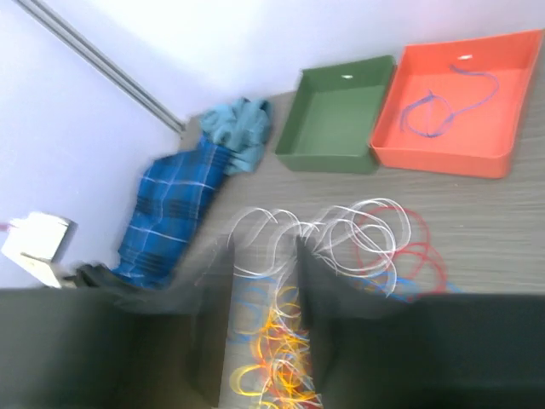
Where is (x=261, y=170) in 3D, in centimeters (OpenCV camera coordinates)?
(-2.6, -6.9, 69.5)

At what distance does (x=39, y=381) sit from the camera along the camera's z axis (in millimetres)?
32

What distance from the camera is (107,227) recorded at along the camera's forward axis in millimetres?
811

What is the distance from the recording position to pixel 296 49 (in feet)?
2.132

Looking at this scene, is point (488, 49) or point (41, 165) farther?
point (41, 165)

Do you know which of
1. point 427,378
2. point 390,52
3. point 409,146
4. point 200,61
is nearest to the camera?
point 427,378

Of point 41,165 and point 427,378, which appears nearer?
point 427,378

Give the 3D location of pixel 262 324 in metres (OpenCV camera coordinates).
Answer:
(-0.018, 0.195, 0.539)

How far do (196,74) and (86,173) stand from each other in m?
0.345

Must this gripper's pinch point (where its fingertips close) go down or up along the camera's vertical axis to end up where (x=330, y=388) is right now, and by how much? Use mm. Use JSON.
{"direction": "down", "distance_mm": 27}

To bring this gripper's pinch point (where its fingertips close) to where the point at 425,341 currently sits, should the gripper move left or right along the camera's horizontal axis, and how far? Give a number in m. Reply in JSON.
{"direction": "right", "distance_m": 0.020}

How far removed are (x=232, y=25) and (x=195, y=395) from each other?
0.674 metres

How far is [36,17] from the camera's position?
686 mm

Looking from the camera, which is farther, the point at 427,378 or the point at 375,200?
the point at 375,200

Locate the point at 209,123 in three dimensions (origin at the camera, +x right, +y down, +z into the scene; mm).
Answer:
(-142, -178, 743)

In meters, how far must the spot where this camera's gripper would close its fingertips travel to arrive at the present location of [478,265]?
0.378

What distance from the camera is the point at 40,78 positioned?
2.289ft

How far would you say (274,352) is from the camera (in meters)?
0.497

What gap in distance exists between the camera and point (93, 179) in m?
0.784

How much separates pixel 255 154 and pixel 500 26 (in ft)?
1.538

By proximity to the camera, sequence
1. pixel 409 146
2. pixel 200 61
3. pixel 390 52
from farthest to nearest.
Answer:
1. pixel 200 61
2. pixel 390 52
3. pixel 409 146

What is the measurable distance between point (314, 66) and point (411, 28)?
194 mm

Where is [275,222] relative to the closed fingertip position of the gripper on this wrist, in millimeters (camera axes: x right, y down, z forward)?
(6, 17, 468)

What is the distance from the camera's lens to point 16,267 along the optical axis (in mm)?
656

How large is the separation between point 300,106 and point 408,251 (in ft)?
1.173

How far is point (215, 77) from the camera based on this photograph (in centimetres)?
77.6

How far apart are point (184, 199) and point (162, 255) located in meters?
0.119
